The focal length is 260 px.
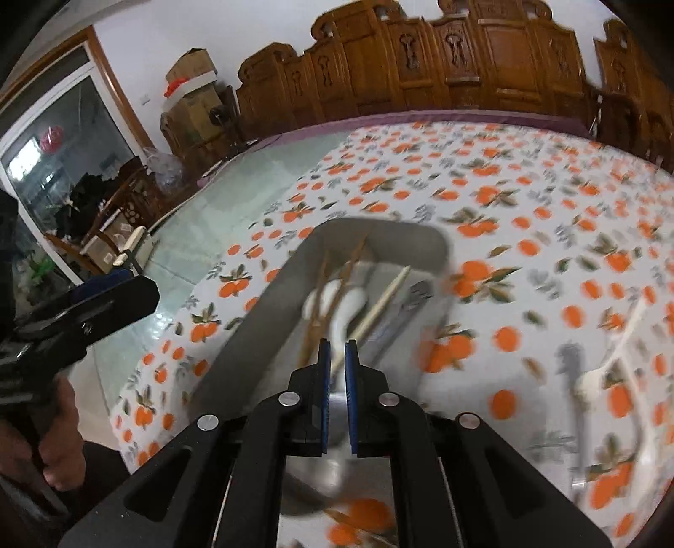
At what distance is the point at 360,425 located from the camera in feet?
0.23

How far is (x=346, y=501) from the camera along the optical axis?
123 mm

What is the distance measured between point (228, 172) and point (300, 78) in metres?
0.93

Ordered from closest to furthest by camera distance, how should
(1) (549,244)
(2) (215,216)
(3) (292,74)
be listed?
(1) (549,244)
(2) (215,216)
(3) (292,74)

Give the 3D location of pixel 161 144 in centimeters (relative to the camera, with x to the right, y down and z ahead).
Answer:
(-142.6, -114.7, 153.7)

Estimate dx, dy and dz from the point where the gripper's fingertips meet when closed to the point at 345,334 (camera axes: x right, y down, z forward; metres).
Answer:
(0.006, 0.000, 0.062)

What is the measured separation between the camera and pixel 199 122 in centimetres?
139.8

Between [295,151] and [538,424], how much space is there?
722 mm

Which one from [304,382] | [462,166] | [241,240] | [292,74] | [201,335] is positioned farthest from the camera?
[292,74]

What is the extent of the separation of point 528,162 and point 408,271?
0.29 meters

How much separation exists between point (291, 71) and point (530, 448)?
177.4 cm

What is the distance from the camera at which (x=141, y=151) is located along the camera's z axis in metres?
1.47

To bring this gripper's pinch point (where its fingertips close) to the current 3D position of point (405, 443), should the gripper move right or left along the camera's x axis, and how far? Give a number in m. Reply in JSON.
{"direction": "right", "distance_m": 0.018}

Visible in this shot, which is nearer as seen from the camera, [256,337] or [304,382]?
[304,382]

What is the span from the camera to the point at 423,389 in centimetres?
15.9

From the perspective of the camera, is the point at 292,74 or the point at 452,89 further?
the point at 292,74

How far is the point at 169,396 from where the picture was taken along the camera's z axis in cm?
22.5

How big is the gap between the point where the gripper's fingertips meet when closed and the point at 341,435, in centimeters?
7.0

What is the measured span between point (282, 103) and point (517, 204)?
1618 millimetres

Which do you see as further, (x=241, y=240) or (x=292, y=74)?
(x=292, y=74)

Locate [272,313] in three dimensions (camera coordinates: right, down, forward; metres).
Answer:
(-0.051, 0.024, 0.206)

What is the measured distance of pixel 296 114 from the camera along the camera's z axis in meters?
1.33

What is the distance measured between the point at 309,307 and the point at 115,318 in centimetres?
15.8

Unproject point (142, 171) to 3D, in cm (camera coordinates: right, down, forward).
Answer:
(-95.4, -55.9, 92.7)

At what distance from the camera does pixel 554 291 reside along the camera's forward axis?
0.16 m

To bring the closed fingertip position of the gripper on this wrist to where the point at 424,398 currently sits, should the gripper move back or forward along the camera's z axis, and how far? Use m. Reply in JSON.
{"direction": "forward", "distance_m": 0.025}

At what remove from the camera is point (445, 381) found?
0.515 ft
